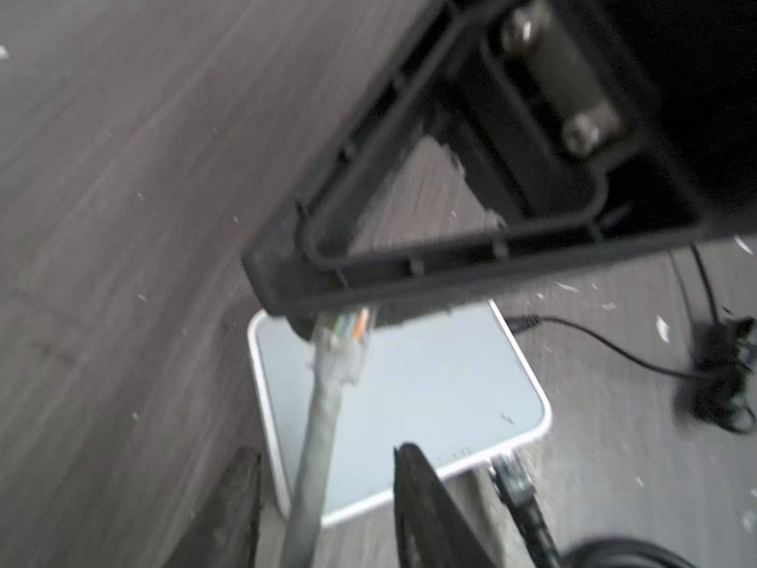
Which way must you shift to be aligned with the black power lead at (737,344): left or right? right
how far is the black power lead at (737,344) in front of gripper along the direction its pointing
Use cm. 9
